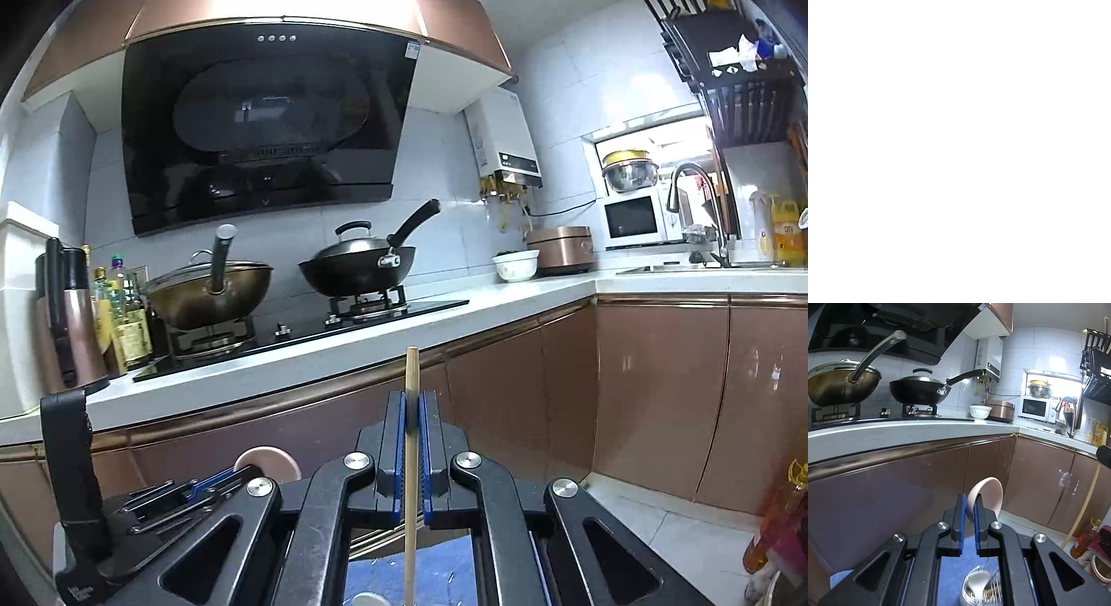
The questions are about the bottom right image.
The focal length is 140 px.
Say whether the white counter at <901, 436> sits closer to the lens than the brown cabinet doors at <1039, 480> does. Yep
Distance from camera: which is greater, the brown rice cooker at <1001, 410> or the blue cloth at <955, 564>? brown rice cooker
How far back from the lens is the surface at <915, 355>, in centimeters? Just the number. 72.2
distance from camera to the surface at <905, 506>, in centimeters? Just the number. 35.0
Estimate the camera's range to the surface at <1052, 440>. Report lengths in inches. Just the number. 32.0
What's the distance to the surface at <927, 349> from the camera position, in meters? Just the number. 0.723
